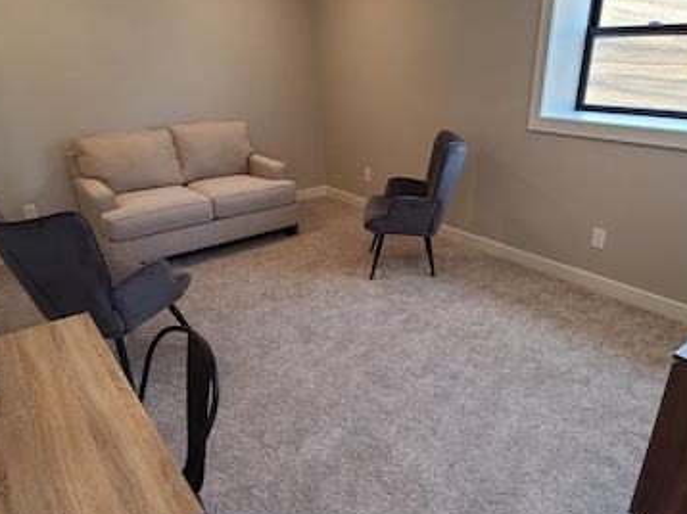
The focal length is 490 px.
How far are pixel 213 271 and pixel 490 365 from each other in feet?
7.01

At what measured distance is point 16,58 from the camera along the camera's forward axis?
3743 mm

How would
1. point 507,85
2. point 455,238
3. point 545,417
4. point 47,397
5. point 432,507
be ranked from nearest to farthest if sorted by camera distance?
point 47,397, point 432,507, point 545,417, point 507,85, point 455,238

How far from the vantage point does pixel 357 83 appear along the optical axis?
15.1ft

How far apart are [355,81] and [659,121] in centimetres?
262

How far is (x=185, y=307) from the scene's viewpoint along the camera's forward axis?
317cm

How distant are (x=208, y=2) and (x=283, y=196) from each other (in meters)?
1.75

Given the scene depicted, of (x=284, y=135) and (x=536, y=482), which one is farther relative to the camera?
(x=284, y=135)

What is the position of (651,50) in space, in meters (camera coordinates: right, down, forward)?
(1.78, -1.17, 2.82)

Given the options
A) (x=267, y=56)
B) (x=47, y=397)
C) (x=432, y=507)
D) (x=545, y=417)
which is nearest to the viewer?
(x=47, y=397)

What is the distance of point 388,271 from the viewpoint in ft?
11.6

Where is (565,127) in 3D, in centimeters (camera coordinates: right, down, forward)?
(140, -80, 305)

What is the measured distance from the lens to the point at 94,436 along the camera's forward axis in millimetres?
1128

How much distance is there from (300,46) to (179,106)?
1317 mm

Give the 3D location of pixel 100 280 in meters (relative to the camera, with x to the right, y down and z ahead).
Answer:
(-1.06, 0.12, 2.24)

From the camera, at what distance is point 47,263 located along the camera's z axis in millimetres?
2118

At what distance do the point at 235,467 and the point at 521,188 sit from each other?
2610 mm

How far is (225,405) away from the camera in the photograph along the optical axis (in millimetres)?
2221

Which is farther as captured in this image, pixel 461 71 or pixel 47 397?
pixel 461 71

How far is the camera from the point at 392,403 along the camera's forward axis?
2.19 m

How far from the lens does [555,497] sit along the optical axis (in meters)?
1.66

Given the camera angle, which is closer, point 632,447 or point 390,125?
point 632,447

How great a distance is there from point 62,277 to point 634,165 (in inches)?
118
